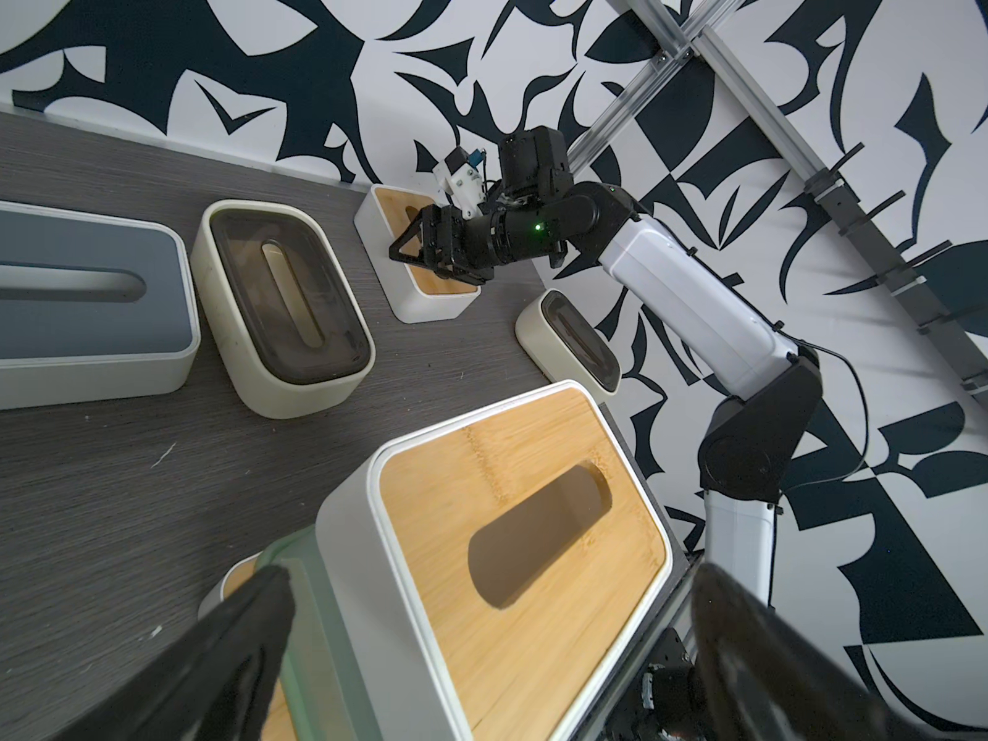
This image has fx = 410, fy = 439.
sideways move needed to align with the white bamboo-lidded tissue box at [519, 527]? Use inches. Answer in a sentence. The off-center distance of the white bamboo-lidded tissue box at [519, 527] from the gripper centerline is 0.7 inches right.
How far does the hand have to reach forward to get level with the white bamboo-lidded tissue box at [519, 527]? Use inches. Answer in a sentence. Looking down the gripper's axis, the fingertips are behind the white bamboo-lidded tissue box at [519, 527] by 3.0 inches.
